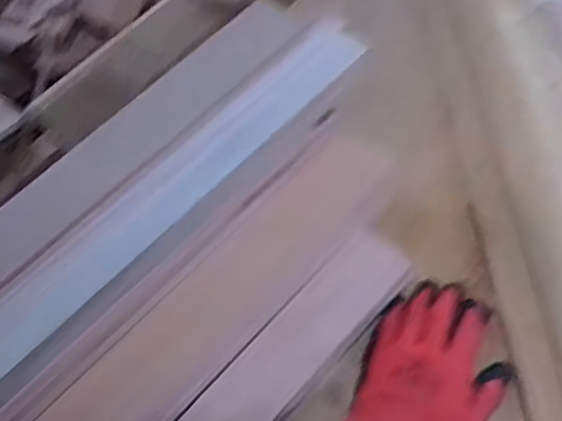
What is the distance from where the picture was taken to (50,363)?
0.430 m

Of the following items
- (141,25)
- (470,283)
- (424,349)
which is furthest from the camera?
(141,25)

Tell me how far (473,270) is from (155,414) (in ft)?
1.083

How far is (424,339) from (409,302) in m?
0.044

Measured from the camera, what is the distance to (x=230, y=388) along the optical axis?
51.1cm

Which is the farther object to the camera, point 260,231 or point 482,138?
point 482,138

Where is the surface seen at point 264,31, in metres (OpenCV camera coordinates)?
(-0.015, -0.158, 0.515)

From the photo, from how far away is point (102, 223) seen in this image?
452 mm

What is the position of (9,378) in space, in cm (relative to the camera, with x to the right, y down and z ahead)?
(-19.5, 12.1, 40.8)

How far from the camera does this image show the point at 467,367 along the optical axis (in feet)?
1.647

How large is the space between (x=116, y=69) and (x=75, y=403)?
2.249 feet

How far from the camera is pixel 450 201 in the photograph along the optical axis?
60.3 centimetres

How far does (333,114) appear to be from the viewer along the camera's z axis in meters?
0.535

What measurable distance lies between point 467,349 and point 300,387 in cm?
14.8

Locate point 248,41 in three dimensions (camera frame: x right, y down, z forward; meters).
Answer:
(-0.029, -0.148, 0.511)

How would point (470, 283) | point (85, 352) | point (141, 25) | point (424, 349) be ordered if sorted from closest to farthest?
point (85, 352) < point (424, 349) < point (470, 283) < point (141, 25)

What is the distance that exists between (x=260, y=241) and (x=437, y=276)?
0.622 ft

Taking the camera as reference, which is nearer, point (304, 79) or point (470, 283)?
point (304, 79)

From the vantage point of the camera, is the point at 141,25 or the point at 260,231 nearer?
the point at 260,231

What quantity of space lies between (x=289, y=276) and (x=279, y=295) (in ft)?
0.066

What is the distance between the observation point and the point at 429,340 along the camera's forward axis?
515 millimetres

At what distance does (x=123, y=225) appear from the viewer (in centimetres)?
44.8

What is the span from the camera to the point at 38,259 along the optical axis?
0.439 m
